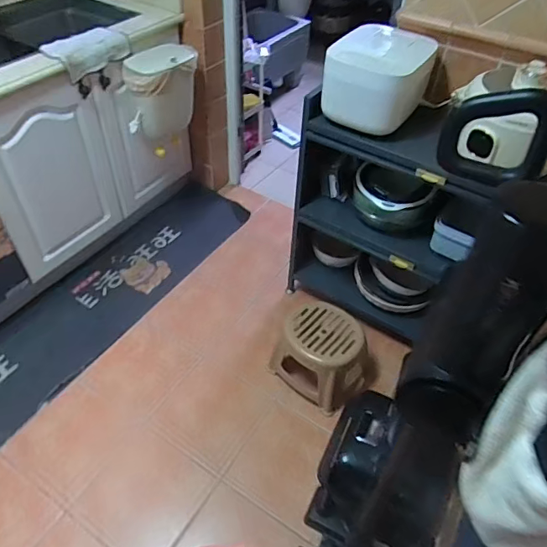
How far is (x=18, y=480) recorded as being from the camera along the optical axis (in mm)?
1291

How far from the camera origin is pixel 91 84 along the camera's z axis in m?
1.432

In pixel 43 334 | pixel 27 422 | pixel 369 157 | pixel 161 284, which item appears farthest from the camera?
pixel 161 284

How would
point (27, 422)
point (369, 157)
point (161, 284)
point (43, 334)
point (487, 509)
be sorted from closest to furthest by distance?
point (487, 509)
point (369, 157)
point (27, 422)
point (43, 334)
point (161, 284)

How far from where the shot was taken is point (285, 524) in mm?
1236

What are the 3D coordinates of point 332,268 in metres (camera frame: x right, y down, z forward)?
(0.203, -0.016, 1.613)

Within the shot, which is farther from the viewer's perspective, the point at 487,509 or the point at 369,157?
the point at 369,157

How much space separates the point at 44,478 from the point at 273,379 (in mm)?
705

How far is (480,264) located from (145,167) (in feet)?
5.130

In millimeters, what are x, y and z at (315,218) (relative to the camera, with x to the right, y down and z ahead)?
(132, -174, 1489)

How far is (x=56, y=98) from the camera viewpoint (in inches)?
53.37

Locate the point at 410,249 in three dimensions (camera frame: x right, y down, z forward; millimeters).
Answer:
(404, -70, 1382)

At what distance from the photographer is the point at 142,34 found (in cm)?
153.7

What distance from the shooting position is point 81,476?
130.5cm

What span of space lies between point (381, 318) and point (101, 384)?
3.059 feet

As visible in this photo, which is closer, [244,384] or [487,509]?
[487,509]

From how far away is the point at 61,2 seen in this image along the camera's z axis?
1.628 m

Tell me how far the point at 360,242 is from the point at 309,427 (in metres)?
0.587

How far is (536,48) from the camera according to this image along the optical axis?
114.9 cm

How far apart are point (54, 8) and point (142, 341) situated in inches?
46.93

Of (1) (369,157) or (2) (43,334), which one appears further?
(2) (43,334)

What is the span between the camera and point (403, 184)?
1.362 meters

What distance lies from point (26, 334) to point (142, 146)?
0.766 meters
